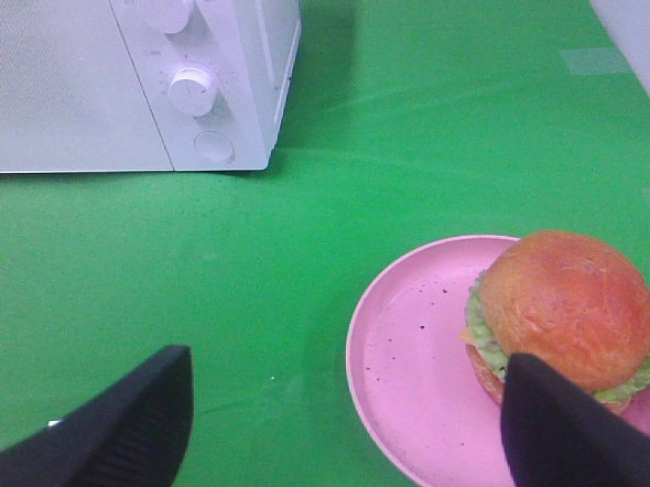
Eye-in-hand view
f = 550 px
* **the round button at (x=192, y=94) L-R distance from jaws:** 5.1 in left
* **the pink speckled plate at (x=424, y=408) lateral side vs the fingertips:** right
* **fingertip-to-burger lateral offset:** 4.4 in right
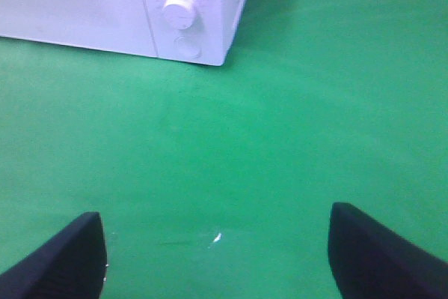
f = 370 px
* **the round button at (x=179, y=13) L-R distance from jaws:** 1.2 in left
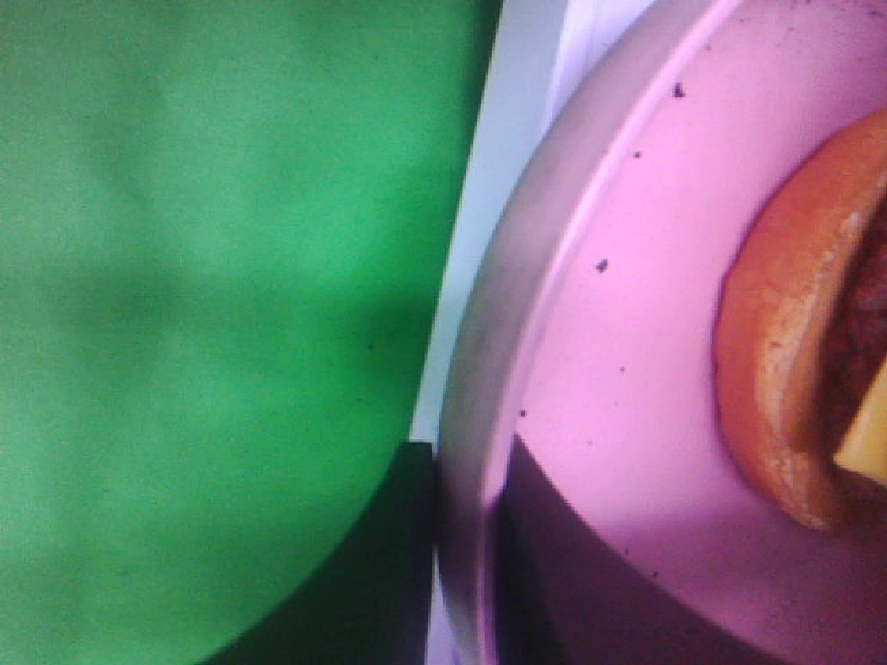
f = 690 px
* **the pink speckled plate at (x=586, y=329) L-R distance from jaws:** 0.8 in right
